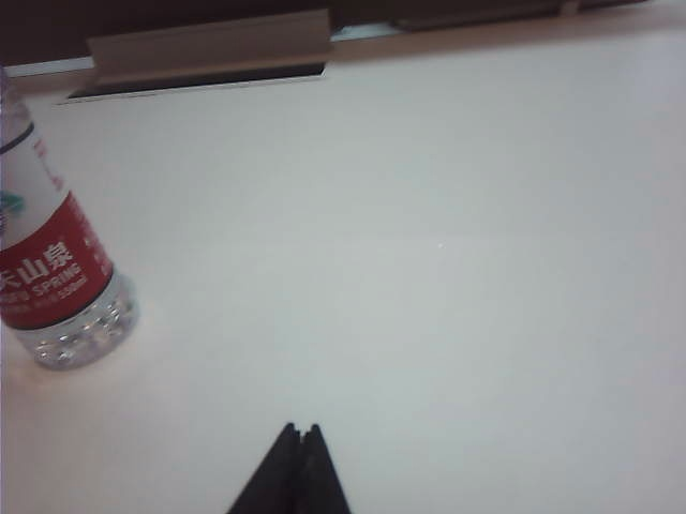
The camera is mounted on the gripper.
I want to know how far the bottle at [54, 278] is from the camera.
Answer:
It's roughly 0.247m from the lens.
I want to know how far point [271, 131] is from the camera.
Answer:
It's roughly 0.509m from the lens.
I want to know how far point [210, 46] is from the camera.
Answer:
It's roughly 0.708m from the lens.
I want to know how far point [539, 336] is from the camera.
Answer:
It's roughly 0.253m from the lens.
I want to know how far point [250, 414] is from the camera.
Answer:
It's roughly 0.240m from the lens.
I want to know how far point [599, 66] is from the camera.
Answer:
It's roughly 0.515m from the lens.
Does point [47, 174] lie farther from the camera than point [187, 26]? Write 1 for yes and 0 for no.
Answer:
0
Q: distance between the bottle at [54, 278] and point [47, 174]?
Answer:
Approximately 0.052m.
